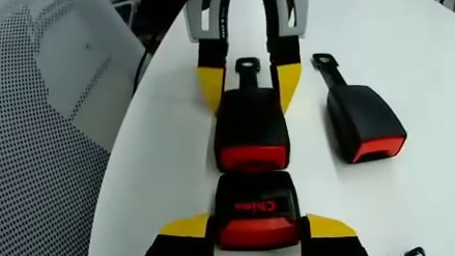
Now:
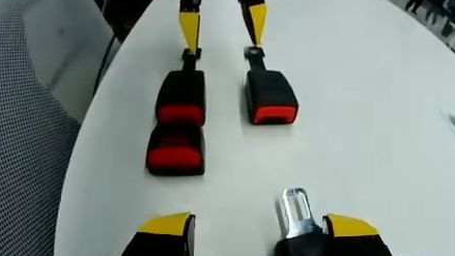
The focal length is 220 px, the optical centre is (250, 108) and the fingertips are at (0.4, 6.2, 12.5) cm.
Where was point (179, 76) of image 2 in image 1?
[239, 98]
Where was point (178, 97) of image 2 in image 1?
[245, 133]
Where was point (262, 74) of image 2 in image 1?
[347, 91]
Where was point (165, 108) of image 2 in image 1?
[229, 150]
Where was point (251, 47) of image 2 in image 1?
[318, 54]
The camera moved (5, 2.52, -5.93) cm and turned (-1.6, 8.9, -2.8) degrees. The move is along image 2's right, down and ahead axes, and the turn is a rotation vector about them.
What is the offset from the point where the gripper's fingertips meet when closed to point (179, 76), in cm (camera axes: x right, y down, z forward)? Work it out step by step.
Match in image 1: (239, 98)
Lens distortion: too large to triangulate
Depth ≈ 23.9 cm
Right of the camera ≈ -8.1 cm
Down from the camera ≈ -3.7 cm
From the fingertips = (right, down, depth) - fingertips = (-8.1, -3.7, 23.9) - (0.4, 6.2, 12.5) = (-8.5, -9.9, 11.4) cm
If I closed now, would that point be between the fingertips? no
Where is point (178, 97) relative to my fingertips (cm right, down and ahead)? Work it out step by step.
Match in image 1: (245, 133)
Lens distortion: too large to triangulate
Depth ≈ 21.0 cm
Right of the camera ≈ -7.1 cm
Down from the camera ≈ -1.1 cm
From the fingertips = (right, down, depth) - fingertips = (-7.1, -1.1, 21.0) - (0.4, 6.2, 12.5) = (-7.5, -7.3, 8.5) cm
If I closed now, would that point be between the fingertips? no
